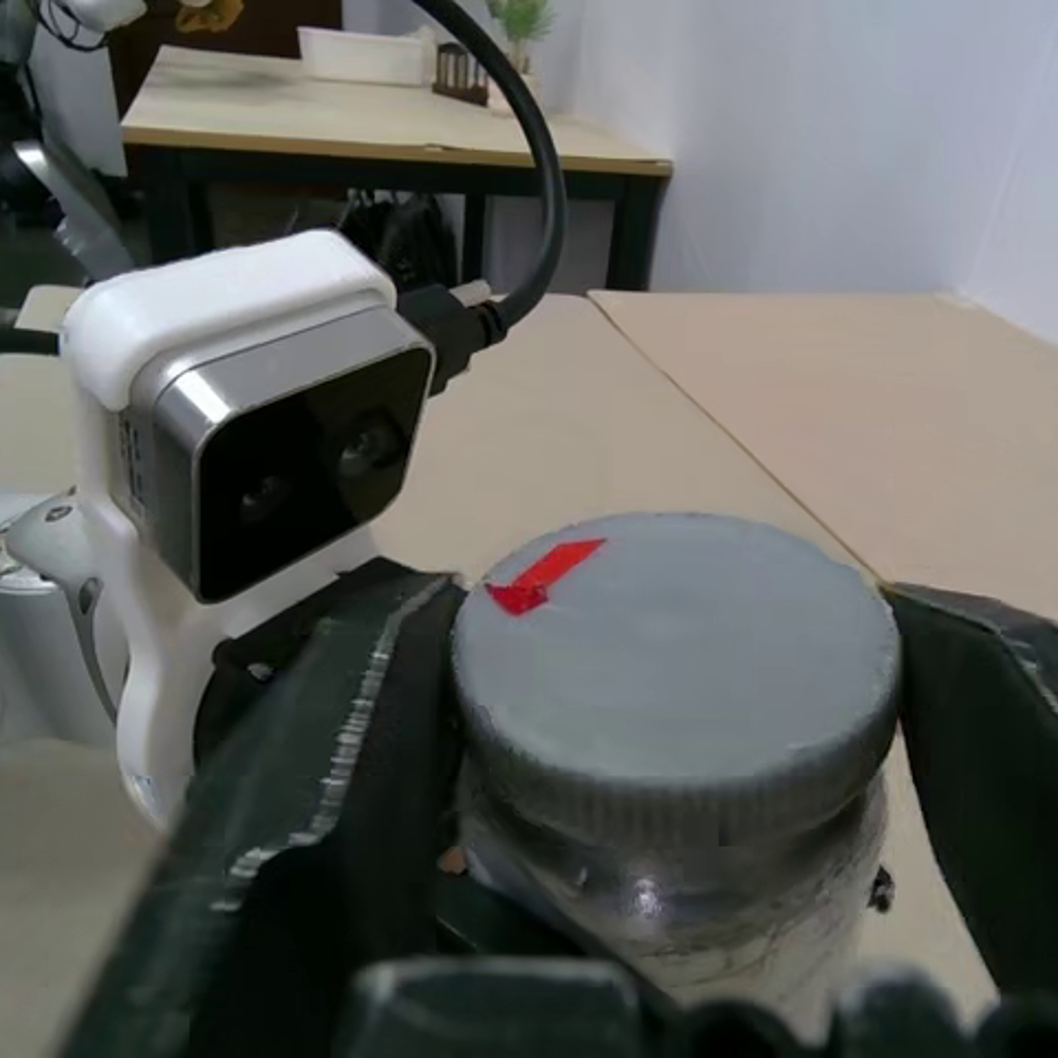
The real width of the grey lid is roughly 4.2 cm.
